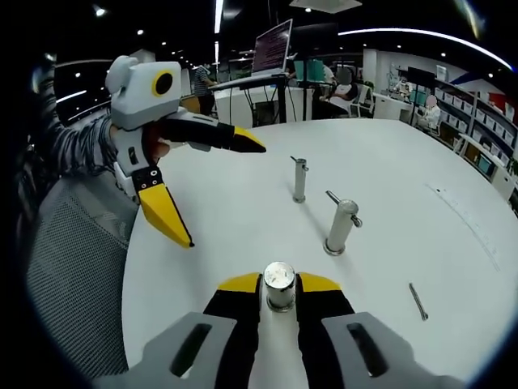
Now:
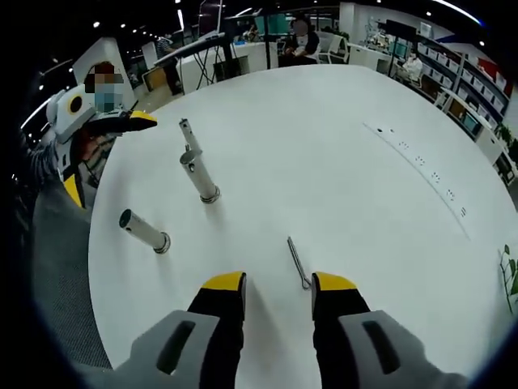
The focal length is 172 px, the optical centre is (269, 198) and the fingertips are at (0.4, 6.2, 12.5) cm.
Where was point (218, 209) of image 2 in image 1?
[345, 261]
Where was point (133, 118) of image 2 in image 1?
[237, 135]
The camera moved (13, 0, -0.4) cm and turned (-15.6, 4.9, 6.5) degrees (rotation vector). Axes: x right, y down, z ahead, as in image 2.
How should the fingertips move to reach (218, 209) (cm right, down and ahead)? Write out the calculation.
Same point in image 1: (345, 261)
Lens distortion: too large to triangulate
Depth ≈ 18.6 cm
Right of the camera = (x - centre x) × depth / focal length = (218 - 269) × 18.6 / 172 = -5.5 cm
Down from the camera = (y - centre y) × depth / focal length = (209 - 198) × 18.6 / 172 = 1.2 cm
Offset = (right, down, depth) - fingertips = (-5.5, 1.2, 18.6) - (0.4, 6.2, 12.5) = (-5.9, -5.0, 6.1) cm
Is that point where the fingertips would close? no
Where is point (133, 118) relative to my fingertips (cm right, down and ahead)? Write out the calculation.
Same point in image 1: (237, 135)
Lens distortion: too large to triangulate
Depth ≈ 16.4 cm
Right of the camera ≈ -19.2 cm
Down from the camera ≈ -11.1 cm
Offset = (right, down, depth) - fingertips = (-19.2, -11.1, 16.4) - (0.4, 6.2, 12.5) = (-19.6, -17.3, 3.9) cm
Is that point where the fingertips would close? no
